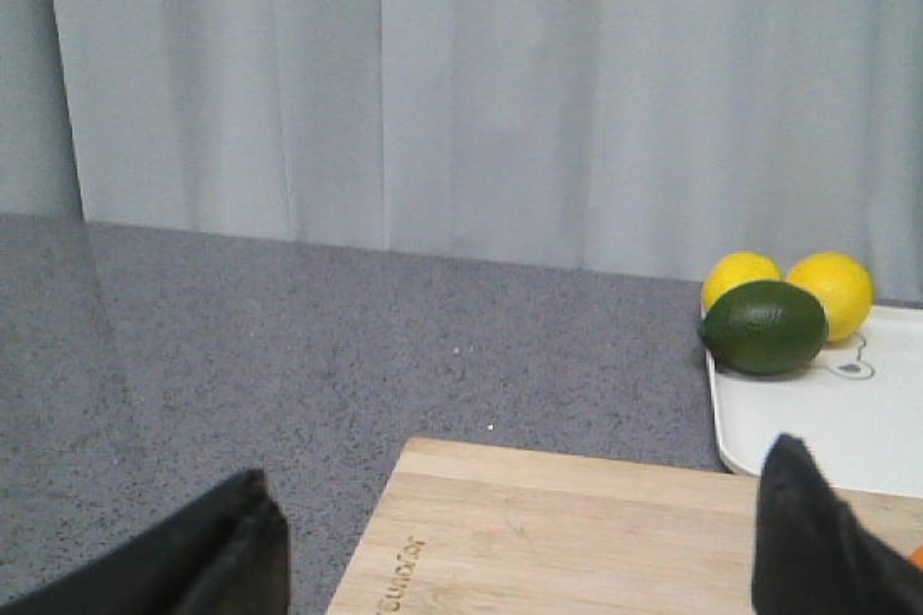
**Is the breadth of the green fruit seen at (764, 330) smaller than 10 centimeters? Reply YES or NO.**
YES

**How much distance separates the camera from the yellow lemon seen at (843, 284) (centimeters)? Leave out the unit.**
62

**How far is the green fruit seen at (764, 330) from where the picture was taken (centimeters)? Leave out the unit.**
56

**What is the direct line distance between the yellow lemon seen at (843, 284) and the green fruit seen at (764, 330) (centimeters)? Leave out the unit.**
10

